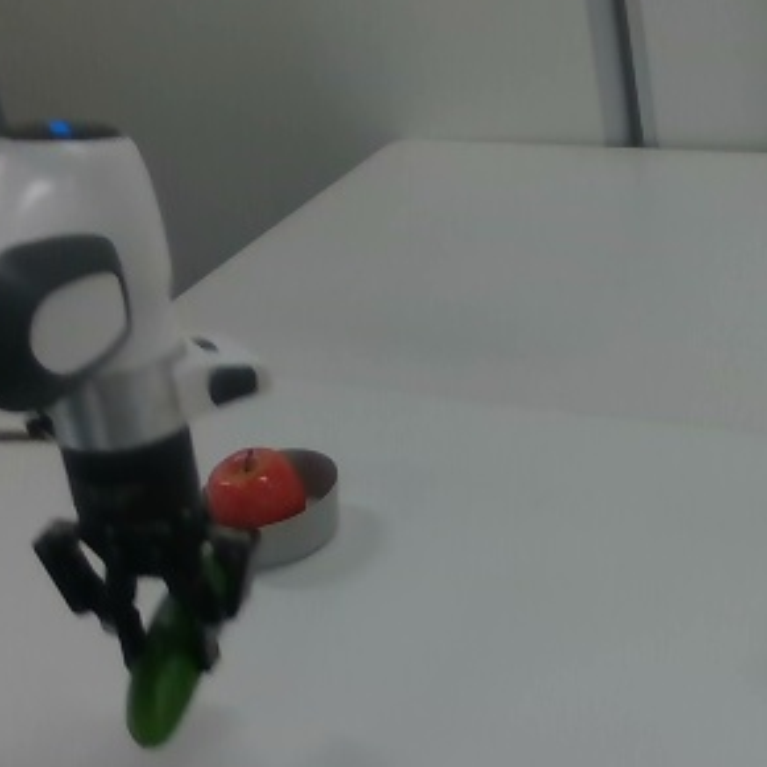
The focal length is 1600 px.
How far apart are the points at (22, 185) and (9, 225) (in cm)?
2.8
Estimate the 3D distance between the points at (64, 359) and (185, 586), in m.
0.215
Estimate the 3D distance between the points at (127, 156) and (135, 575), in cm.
27.0
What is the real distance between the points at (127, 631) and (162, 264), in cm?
25.4
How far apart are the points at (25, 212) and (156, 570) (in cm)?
26.1
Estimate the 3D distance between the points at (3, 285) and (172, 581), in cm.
25.7
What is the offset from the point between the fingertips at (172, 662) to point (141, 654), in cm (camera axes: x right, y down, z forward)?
-2.1, -0.5, 0.0
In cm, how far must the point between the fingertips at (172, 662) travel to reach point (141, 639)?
2.6
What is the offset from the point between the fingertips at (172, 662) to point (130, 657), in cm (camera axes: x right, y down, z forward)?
-2.4, -0.5, -1.2
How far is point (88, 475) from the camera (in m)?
0.936
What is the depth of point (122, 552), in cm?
98.0
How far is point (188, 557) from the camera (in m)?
0.987
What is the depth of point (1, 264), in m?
0.791
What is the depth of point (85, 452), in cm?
94.1
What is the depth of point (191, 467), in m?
0.970
